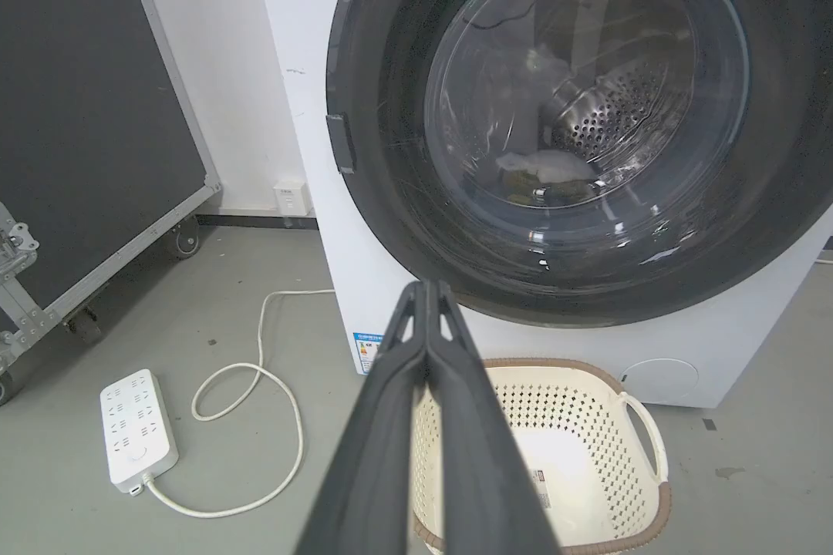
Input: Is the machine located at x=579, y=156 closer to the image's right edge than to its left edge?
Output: Yes.
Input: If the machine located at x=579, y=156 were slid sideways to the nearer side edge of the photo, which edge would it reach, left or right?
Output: Right.
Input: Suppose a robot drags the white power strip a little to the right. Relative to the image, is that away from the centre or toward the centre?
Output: Toward the centre.
